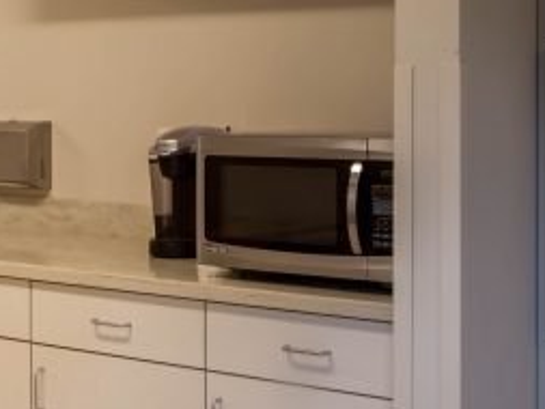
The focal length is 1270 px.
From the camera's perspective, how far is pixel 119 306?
294cm

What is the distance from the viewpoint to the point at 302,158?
2.72m

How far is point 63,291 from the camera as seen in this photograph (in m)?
3.04

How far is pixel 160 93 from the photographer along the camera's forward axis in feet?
12.1

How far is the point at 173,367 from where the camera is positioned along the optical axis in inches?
112

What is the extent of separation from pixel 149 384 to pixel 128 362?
0.08 metres

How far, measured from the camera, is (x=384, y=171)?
2.59m

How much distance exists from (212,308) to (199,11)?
1.11 meters

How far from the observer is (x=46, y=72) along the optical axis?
3.94 m

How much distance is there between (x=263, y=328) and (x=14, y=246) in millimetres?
1092

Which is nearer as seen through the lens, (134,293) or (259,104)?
(134,293)

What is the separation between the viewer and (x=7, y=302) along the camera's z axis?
3154 mm

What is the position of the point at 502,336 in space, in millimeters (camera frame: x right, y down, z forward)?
(469, 269, 2624)

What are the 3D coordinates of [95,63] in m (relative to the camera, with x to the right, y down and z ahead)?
(-0.53, -0.43, 3.82)

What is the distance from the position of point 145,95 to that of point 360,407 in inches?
57.0

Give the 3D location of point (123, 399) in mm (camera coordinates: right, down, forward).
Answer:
(-344, 450, 2943)

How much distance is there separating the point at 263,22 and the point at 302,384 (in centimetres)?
118

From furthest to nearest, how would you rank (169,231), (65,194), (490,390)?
(65,194), (169,231), (490,390)

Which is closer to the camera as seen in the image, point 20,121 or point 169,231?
point 169,231

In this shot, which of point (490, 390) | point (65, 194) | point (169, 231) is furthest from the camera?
point (65, 194)

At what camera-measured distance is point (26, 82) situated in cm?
399

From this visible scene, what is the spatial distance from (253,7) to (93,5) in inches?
23.3

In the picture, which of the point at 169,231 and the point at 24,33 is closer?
the point at 169,231
